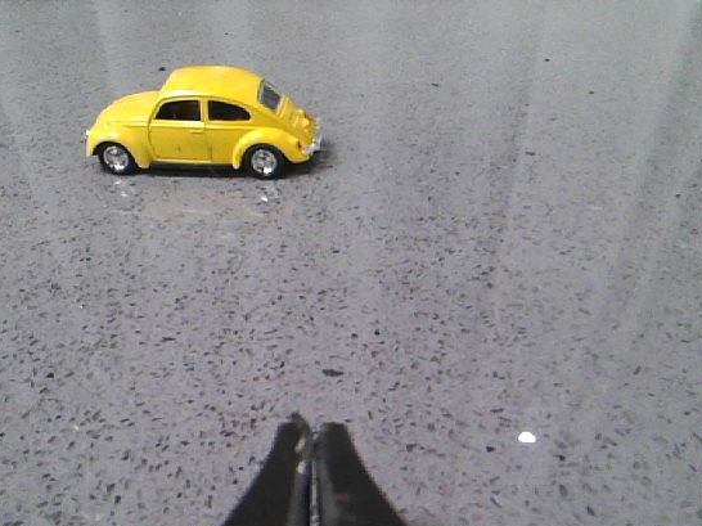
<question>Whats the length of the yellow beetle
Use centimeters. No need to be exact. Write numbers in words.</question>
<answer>Ten centimetres</answer>
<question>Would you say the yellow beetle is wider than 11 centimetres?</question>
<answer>No</answer>
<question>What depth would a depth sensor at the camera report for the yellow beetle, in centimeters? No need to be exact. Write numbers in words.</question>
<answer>Twenty-eight centimetres</answer>
